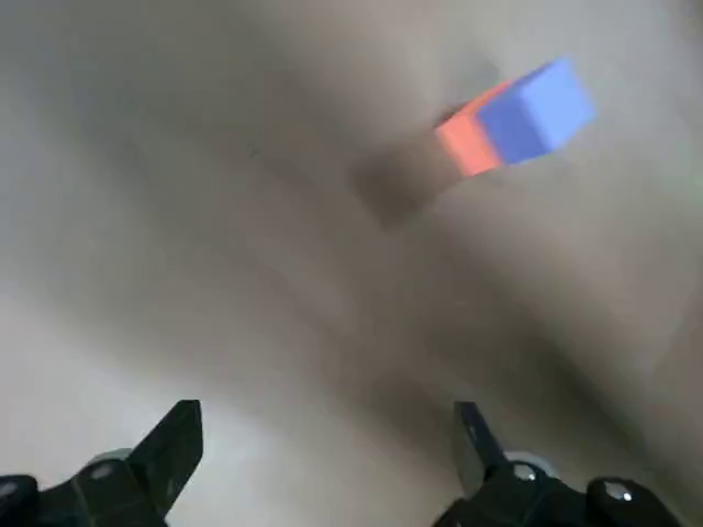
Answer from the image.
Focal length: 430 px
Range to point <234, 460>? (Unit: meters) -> 0.381 meters
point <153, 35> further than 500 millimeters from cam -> No
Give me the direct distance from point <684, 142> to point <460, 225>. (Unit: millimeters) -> 406 millimeters
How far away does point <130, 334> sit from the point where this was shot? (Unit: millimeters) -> 349 millimeters
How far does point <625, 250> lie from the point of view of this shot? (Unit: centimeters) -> 56.5 centimeters
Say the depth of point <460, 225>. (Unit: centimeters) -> 46.7 centimeters
